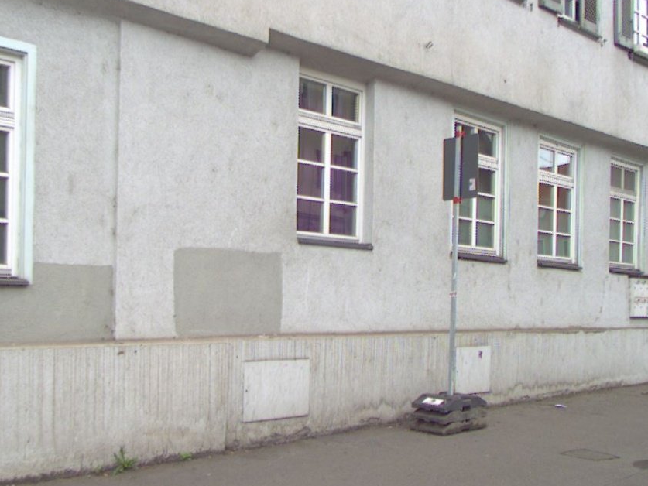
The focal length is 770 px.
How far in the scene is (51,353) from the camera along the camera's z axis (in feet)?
17.4

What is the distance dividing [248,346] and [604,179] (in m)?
7.25

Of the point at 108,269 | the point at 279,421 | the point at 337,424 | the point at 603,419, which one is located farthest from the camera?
the point at 603,419

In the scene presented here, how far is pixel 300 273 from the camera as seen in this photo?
24.0 feet

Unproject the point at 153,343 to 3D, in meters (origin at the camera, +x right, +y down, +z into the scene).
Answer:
(-1.35, 0.76, 5.94)

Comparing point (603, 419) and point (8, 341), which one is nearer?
point (8, 341)

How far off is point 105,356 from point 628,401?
24.0ft

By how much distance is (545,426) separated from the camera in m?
8.20

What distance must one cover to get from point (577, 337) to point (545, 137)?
2667 mm

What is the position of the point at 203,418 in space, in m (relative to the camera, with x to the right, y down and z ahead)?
(-1.00, 1.40, 6.22)

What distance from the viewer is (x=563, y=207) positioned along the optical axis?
442 inches

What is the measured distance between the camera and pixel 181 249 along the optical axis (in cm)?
633

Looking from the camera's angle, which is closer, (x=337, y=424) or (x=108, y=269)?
(x=108, y=269)

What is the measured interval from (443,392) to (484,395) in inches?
18.5

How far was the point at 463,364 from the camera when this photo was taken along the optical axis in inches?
354

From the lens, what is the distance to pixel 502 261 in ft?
32.6

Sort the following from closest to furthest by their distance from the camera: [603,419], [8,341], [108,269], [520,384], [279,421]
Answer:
[8,341]
[108,269]
[279,421]
[603,419]
[520,384]

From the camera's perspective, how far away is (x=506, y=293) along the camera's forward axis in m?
9.97

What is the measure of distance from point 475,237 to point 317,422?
11.6ft

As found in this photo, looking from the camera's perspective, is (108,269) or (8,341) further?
(108,269)

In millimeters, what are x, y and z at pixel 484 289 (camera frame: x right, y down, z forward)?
(1920, 564, 9606)

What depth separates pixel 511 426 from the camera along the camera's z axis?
8072 millimetres

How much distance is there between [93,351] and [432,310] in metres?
4.39
